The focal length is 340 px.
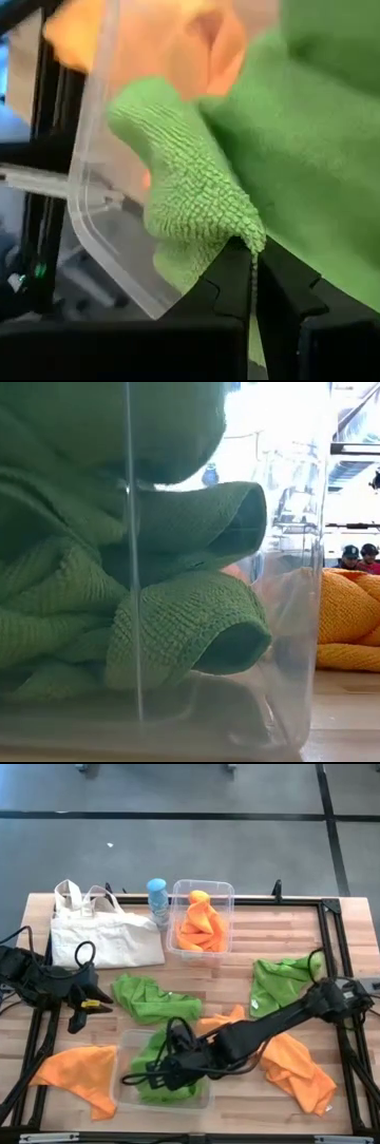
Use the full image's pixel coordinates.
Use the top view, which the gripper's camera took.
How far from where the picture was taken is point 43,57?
17.47 inches

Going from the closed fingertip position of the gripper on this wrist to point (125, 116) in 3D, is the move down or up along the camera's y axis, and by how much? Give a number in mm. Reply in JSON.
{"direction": "up", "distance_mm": 46}

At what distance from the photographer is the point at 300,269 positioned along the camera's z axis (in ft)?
0.254

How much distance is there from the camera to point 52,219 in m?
0.522

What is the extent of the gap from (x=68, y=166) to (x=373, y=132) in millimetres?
400

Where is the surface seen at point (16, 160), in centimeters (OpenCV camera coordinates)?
(-20.0, -3.5, 41.6)

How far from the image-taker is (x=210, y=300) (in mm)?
64

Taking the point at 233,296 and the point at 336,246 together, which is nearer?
the point at 233,296

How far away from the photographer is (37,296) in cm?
55.7

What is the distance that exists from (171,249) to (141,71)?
10.12 inches

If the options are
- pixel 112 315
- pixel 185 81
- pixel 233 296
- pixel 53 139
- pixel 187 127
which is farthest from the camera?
pixel 112 315

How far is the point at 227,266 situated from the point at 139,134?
0.218ft

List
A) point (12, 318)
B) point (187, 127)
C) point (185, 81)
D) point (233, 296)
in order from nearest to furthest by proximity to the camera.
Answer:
point (233, 296), point (187, 127), point (185, 81), point (12, 318)

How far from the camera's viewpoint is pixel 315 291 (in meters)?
0.066

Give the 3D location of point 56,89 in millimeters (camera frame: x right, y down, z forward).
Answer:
(-167, -127, 448)

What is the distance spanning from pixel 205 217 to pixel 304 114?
0.242 feet

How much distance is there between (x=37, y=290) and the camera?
21.95 inches

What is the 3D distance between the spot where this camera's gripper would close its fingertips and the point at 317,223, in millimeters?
52

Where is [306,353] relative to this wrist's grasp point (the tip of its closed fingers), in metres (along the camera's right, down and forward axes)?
(-0.001, 0.009, -0.052)

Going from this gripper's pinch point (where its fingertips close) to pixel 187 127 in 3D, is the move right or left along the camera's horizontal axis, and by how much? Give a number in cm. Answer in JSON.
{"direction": "left", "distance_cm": 2.1}

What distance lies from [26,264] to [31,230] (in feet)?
0.198

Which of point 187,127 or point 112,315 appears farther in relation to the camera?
point 112,315

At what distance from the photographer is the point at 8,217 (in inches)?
105.16

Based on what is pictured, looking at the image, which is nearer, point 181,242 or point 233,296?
point 233,296

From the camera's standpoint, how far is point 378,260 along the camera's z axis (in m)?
0.143

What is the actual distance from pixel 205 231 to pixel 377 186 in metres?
0.081

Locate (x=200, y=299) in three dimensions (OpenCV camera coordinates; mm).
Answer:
(2, 21, 65)
